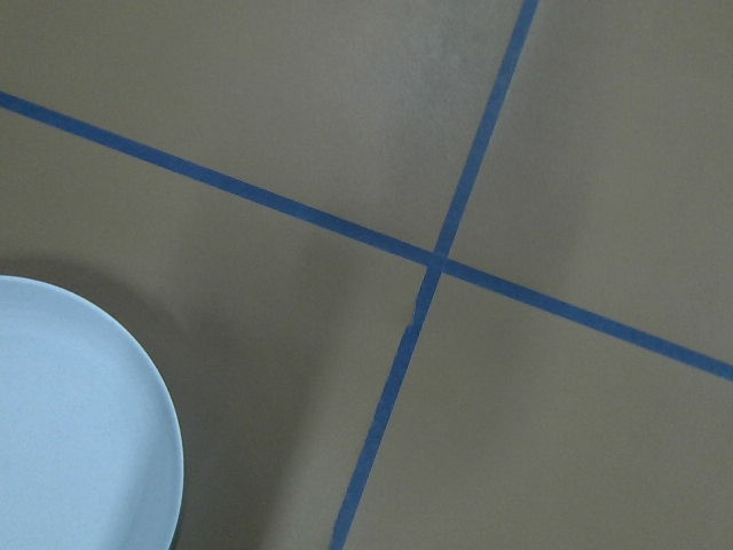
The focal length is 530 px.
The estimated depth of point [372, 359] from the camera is 0.337 meters.
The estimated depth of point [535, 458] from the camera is 0.336 meters.
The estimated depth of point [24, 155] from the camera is 0.339 meters.
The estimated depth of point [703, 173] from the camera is 0.356 meters.
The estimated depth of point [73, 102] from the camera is 0.343 meters.
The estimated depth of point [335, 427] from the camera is 0.332 meters.
